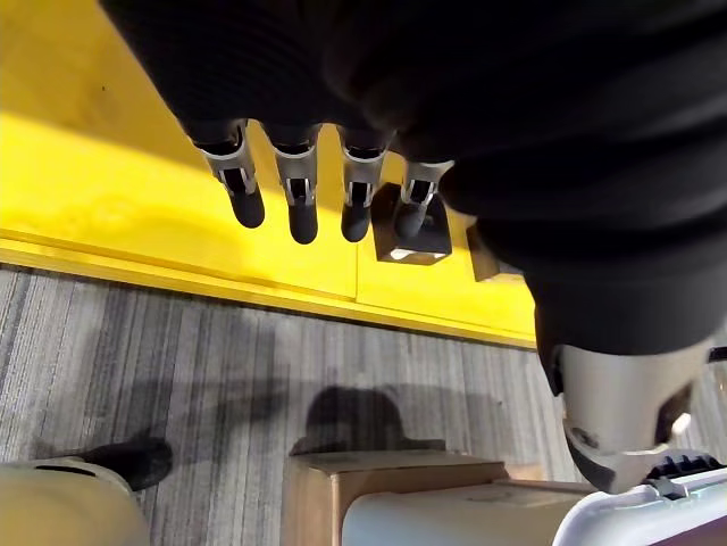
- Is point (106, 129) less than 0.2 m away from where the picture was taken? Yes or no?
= No.
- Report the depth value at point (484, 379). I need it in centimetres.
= 81.2
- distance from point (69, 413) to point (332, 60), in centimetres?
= 60.7
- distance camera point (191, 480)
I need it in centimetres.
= 50.5
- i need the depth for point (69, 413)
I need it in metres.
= 0.464
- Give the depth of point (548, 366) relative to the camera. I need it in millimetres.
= 101
